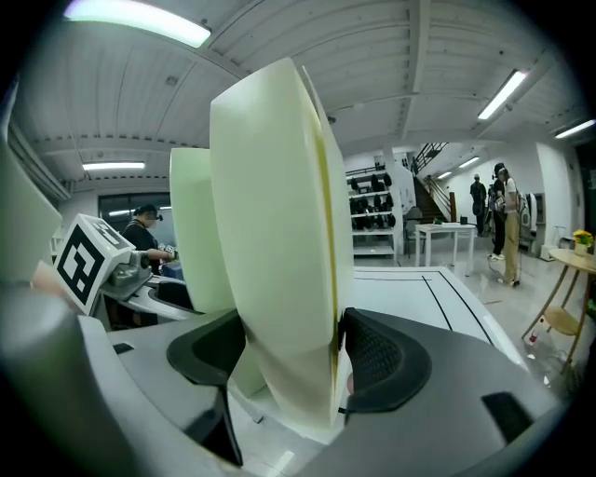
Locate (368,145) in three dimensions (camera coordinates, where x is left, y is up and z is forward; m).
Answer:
(-1.852, 2.360, 2.948)

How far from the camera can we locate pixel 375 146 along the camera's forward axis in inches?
112.36

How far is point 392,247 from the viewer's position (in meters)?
2.958

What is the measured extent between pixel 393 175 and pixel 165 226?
642.6 centimetres

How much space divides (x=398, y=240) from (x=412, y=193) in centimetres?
263.3

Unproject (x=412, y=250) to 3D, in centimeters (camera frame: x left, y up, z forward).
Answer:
(-283.0, -27.3, 282.8)

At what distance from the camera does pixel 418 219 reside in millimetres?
2774

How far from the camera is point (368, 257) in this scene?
3.071 m

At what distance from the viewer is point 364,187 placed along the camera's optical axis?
2830 millimetres

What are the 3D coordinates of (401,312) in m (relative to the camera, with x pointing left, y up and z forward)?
(-0.264, -0.183, 0.276)

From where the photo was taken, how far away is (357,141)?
304.4 centimetres

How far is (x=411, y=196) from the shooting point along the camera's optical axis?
3976mm

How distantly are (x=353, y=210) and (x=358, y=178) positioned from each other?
712 mm

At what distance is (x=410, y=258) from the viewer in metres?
2.506

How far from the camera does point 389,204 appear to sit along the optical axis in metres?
2.488
